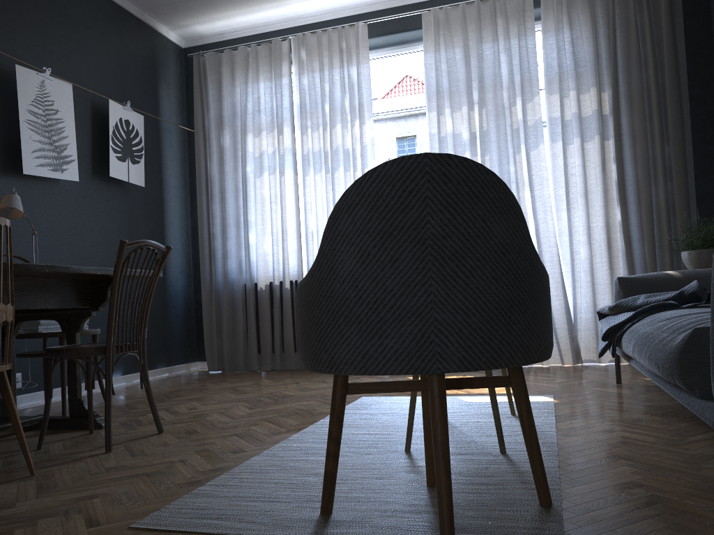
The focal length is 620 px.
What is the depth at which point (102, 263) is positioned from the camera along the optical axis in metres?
4.45

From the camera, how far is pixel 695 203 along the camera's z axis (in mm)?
4267

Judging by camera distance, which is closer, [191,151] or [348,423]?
[348,423]

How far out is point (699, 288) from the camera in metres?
2.59

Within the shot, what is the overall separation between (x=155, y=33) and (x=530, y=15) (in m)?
3.08

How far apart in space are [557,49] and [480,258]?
3783 millimetres

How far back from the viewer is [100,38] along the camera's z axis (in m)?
4.59

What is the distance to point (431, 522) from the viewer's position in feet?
4.63

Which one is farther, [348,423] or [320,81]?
[320,81]

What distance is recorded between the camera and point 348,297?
4.43ft

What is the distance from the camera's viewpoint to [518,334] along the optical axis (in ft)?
4.42

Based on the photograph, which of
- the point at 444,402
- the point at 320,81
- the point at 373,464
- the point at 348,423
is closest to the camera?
the point at 444,402

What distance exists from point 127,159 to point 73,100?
546 millimetres

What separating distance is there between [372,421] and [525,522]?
1318 millimetres

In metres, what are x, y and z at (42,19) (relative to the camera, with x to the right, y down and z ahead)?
(-2.06, -1.69, 4.05)

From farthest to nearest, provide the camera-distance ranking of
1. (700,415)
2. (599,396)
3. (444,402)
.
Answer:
(599,396)
(700,415)
(444,402)

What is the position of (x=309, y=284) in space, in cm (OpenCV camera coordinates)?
(-11, 2, 145)

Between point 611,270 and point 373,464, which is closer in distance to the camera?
point 373,464

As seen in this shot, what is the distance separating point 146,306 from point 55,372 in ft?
5.81

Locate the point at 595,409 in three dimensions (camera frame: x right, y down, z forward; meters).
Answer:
(1.04, 0.58, 2.69)

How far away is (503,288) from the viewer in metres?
1.33

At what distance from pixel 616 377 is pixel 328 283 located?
2.57 m

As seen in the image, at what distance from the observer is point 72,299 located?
2.78 m
